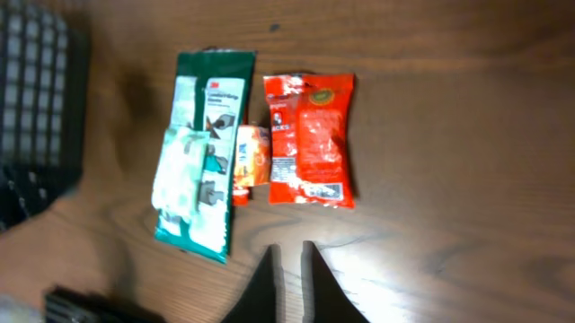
**In the approach direction, what's the distance between the fingertips and the green package at pixel (214, 71)?**
35.7 cm

**What is the depth gap between the gripper fingertips and the red snack bag at pixel (308, 98), along the approach direction only?**
27.1 cm

**The green package at pixel (214, 71) is on the left or the right of the end effector?**
left

**Determine the left-right offset of the red snack bag at pixel (308, 98) from the fingertips.**
right 2.6 cm

